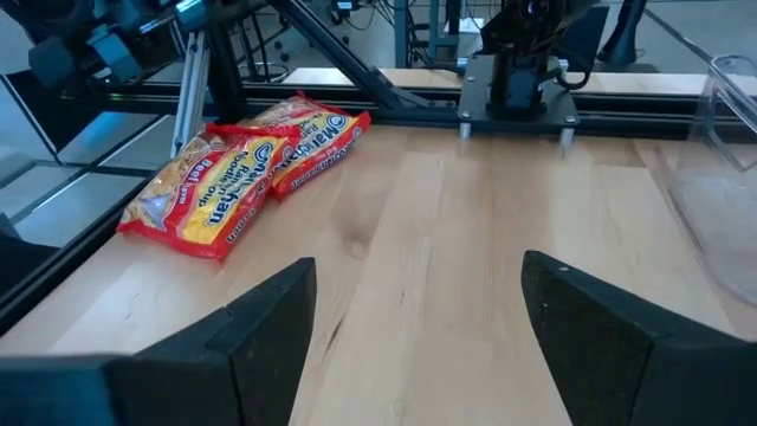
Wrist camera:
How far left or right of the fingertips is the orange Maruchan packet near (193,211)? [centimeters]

16.0 cm to the left

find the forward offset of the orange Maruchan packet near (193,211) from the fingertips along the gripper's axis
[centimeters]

19.3 cm

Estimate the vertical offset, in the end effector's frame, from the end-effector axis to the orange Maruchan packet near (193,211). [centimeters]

5.2 cm down

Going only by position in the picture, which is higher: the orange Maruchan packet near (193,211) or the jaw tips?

the orange Maruchan packet near (193,211)

